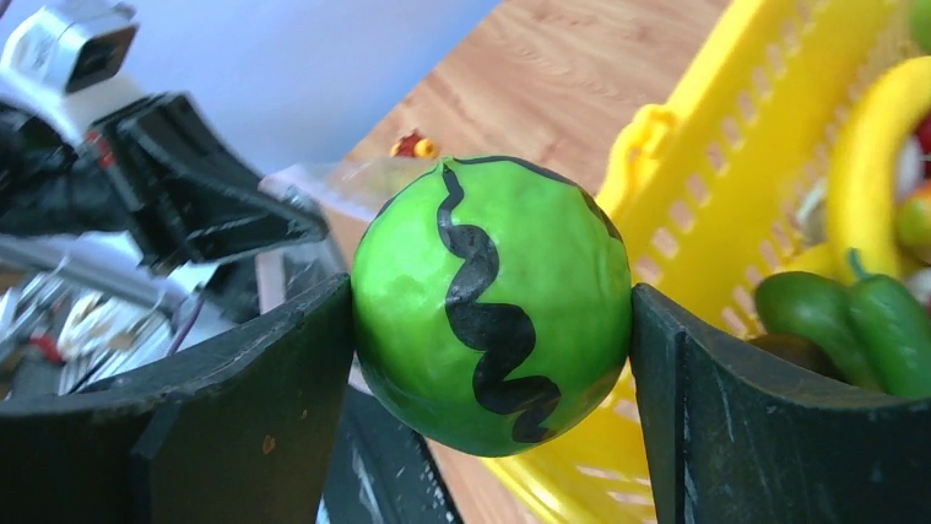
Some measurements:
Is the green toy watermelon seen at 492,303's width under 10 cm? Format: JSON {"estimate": true}
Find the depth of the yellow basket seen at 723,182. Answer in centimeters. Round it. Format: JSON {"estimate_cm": 26}
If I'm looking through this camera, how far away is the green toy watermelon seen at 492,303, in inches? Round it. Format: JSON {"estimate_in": 4}
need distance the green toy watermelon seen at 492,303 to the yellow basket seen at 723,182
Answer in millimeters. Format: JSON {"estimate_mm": 186}
